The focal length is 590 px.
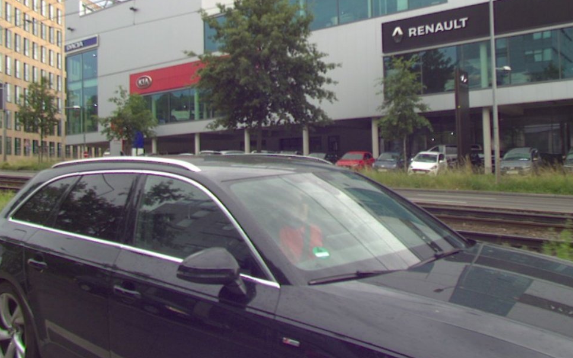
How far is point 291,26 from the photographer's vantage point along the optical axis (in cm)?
3511

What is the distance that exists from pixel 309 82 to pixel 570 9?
14867 mm

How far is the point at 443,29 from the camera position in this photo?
3654cm

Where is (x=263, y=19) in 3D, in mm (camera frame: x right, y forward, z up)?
(-1170, 30302, 8105)

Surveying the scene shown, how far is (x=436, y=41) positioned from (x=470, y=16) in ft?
8.39

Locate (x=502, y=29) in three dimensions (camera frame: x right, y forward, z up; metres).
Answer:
(12.78, 34.32, 8.60)

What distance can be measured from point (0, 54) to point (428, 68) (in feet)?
182

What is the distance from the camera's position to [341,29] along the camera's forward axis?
1638 inches

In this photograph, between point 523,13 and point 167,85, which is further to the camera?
point 167,85

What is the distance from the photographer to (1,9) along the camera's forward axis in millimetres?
74667

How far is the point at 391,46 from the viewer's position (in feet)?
128

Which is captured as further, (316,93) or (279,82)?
(316,93)

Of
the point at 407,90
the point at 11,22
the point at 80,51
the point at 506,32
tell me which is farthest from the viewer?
the point at 11,22

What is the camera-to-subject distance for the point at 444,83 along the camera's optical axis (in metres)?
46.9

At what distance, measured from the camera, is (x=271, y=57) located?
30970 mm

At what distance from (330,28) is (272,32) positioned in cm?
1154

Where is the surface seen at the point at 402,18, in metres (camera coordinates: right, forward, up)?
(7.72, 38.58, 10.38)

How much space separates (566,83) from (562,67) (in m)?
0.91

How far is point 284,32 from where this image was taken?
3396cm

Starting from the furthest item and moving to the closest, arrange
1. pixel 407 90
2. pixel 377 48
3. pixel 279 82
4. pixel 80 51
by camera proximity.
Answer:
pixel 80 51 → pixel 377 48 → pixel 279 82 → pixel 407 90

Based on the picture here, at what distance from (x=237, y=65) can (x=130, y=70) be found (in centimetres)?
2812

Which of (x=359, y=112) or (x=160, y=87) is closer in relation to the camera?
(x=359, y=112)

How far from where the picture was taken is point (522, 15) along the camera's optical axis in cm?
3362
